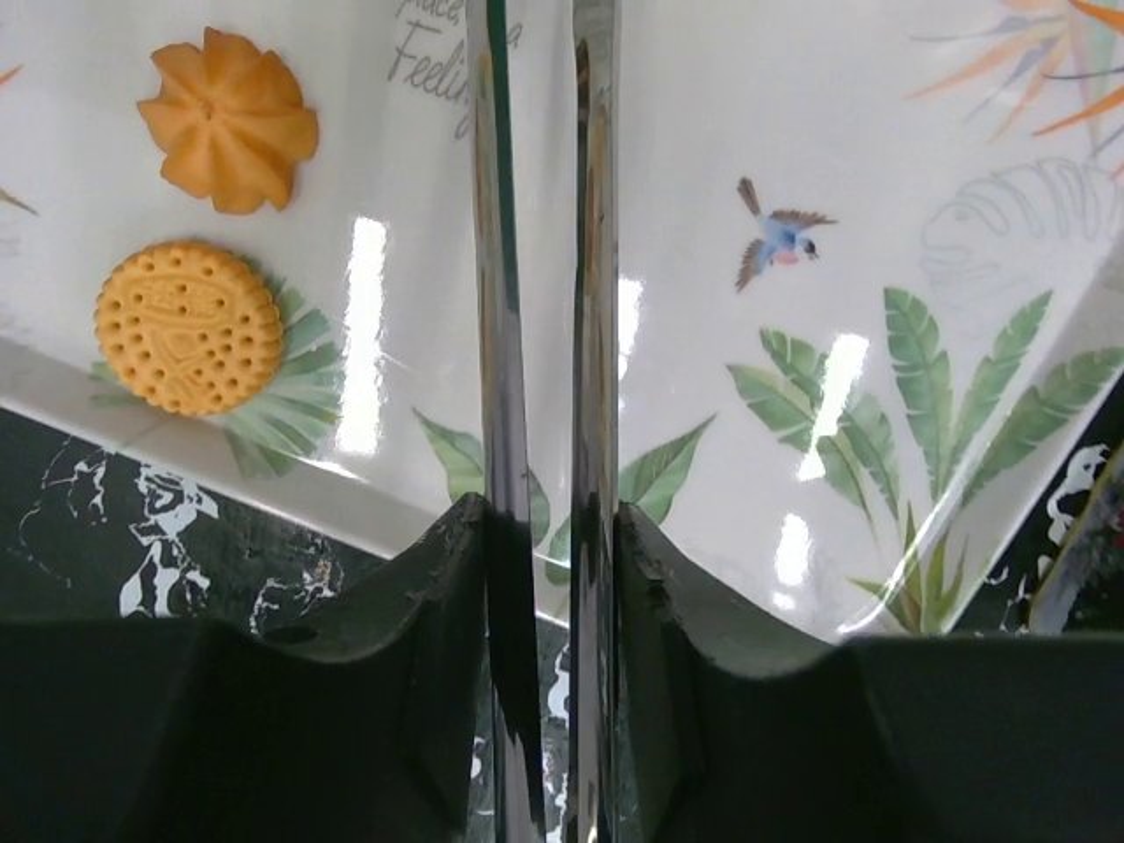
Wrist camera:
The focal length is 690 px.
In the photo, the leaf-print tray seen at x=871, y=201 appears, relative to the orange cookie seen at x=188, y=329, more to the right.
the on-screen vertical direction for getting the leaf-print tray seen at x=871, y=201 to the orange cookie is down
